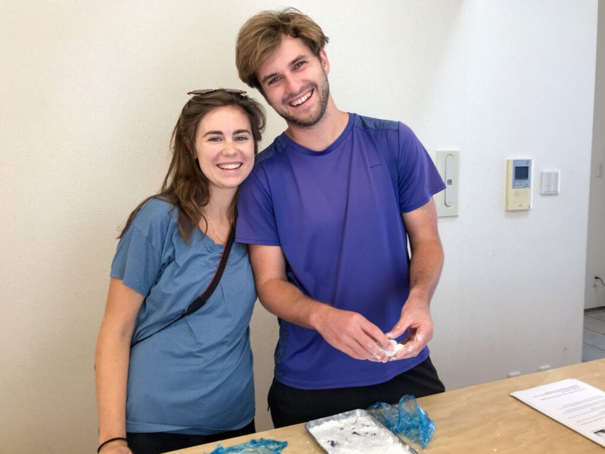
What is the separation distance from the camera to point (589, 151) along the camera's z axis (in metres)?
2.58

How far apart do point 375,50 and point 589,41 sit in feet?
4.27

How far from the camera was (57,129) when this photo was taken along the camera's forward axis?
166 centimetres

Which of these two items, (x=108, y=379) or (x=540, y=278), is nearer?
(x=108, y=379)

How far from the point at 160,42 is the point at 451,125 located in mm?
1373

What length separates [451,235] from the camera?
2.32m

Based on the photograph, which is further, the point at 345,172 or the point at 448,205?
the point at 448,205

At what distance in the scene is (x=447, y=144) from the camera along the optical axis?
7.42 ft

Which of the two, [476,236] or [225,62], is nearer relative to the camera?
[225,62]

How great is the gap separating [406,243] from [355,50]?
3.30 feet

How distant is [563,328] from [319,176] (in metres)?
2.04

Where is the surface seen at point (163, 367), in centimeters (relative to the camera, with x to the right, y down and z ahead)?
(-37, 37, 123)

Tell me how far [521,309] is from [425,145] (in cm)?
109

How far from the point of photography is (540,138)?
2470mm

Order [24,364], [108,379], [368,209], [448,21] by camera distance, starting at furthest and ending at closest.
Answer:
1. [448,21]
2. [24,364]
3. [368,209]
4. [108,379]

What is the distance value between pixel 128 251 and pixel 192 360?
1.10 feet

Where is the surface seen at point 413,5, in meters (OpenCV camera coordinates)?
(0.51, -1.02, 2.12)

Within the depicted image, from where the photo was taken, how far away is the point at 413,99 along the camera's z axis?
7.12 feet

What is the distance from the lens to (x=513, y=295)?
251 centimetres

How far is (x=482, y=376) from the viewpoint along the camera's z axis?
2.50m

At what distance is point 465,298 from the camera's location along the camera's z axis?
240cm

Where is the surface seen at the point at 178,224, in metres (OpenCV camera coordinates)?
(-0.33, -0.01, 1.25)

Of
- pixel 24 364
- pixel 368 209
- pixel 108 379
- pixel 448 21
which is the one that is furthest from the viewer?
pixel 448 21
